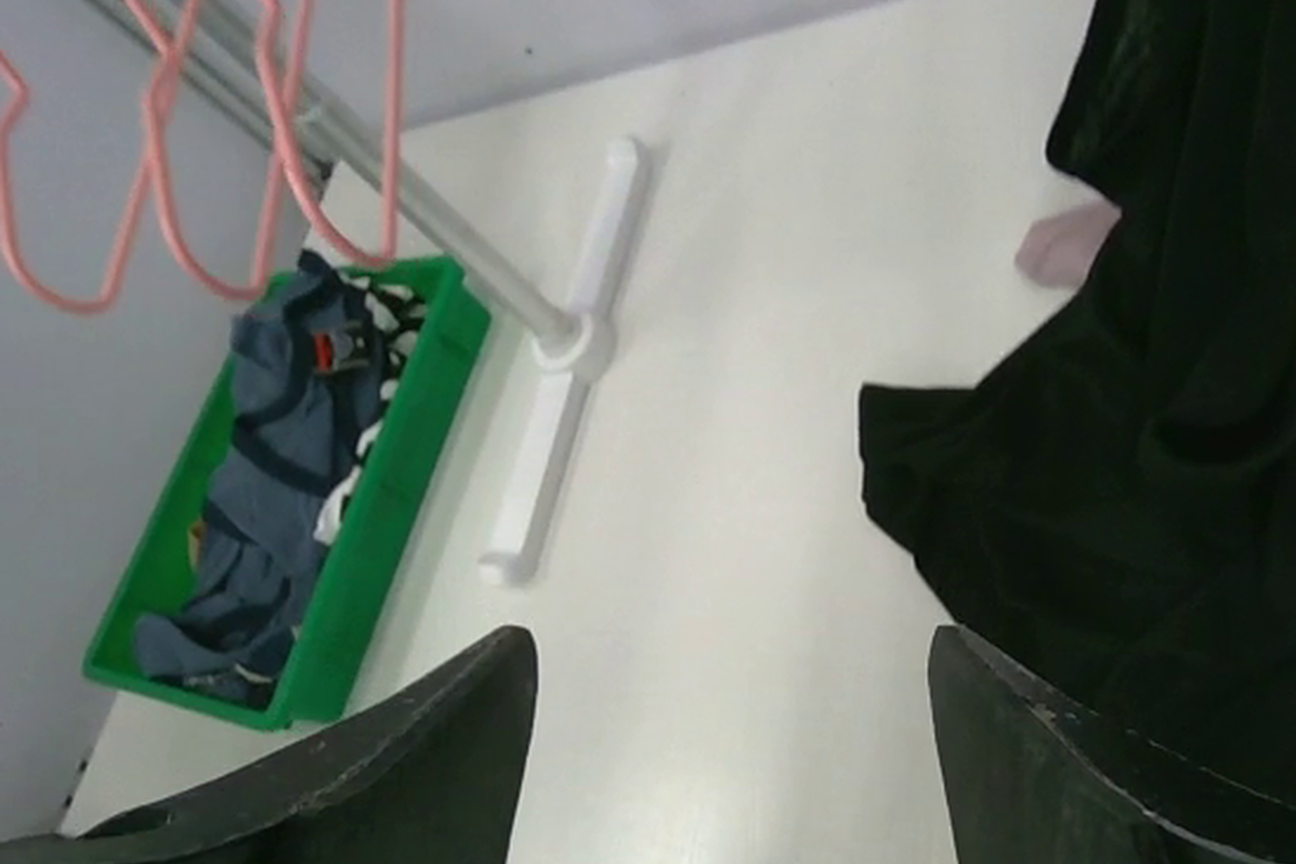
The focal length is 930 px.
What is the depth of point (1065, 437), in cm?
47.0
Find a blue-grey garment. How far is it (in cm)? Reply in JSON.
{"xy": [300, 414], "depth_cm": 68.7}
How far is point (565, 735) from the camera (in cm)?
56.7
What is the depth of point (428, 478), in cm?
71.0
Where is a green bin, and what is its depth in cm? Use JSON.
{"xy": [360, 572], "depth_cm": 65.3}
